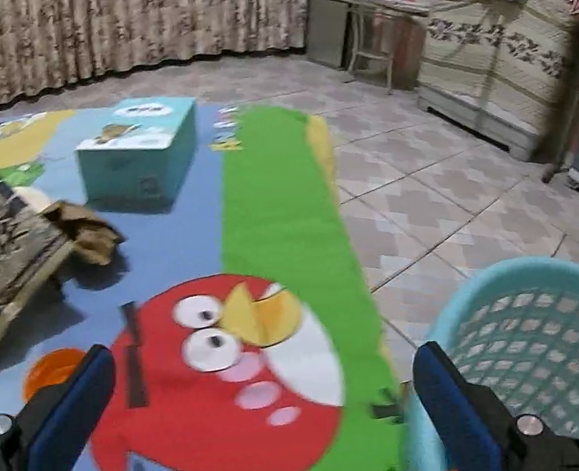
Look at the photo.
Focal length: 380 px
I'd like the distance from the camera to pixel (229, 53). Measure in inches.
104.2 in

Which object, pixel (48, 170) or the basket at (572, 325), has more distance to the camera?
Pixel (48, 170)

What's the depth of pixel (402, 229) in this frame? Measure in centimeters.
109.7 cm

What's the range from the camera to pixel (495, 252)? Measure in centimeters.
105.9 cm

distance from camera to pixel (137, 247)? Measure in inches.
9.0 in

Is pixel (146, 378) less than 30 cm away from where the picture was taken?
Yes

